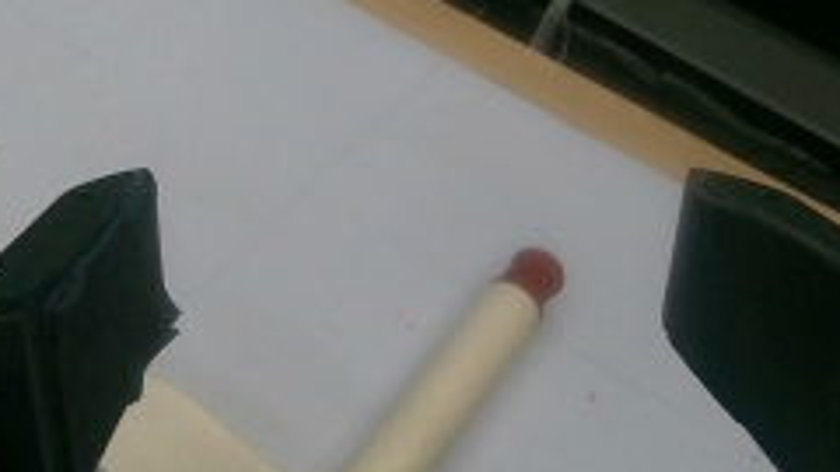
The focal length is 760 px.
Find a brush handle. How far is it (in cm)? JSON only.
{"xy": [404, 449], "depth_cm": 23.5}
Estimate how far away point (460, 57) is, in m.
0.46
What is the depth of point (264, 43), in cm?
38.2
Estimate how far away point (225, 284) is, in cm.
26.7
